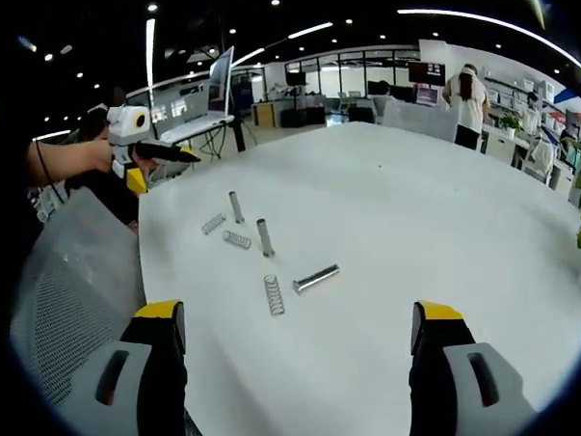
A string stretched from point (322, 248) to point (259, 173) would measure 327 millimetres.
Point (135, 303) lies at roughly 221 millimetres from the camera.
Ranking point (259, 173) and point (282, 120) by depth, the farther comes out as point (282, 120).
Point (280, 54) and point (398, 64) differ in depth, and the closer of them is point (398, 64).
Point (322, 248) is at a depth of 282 millimetres.
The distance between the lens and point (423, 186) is 404 millimetres.
